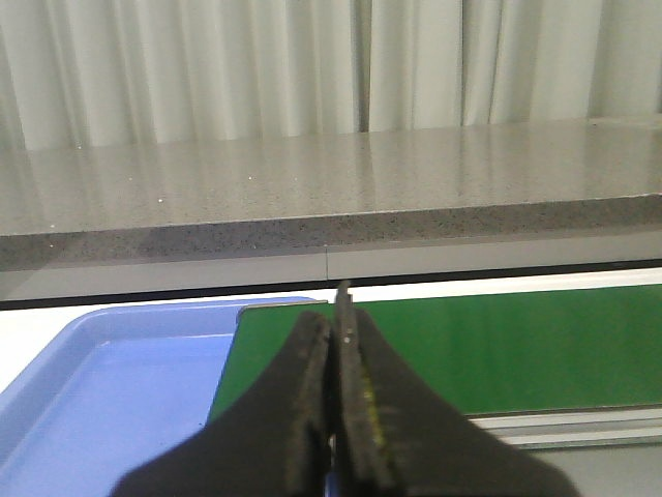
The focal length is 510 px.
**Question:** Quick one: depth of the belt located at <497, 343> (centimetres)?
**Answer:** Looks like 37 centimetres.

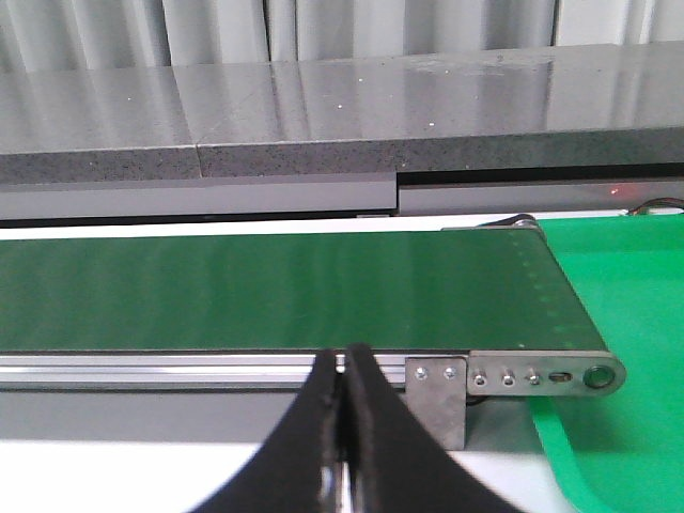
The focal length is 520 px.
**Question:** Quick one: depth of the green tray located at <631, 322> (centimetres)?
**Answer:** Looks like 41 centimetres.

